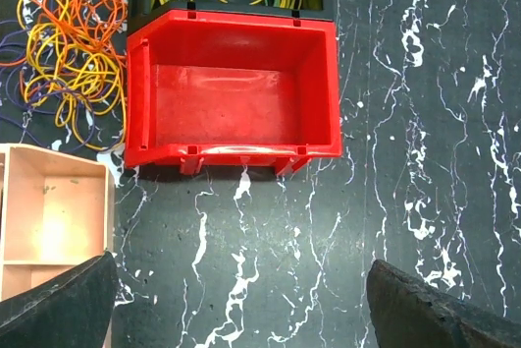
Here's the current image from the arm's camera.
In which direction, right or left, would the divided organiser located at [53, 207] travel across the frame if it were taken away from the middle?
left
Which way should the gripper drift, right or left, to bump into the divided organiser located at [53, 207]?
left
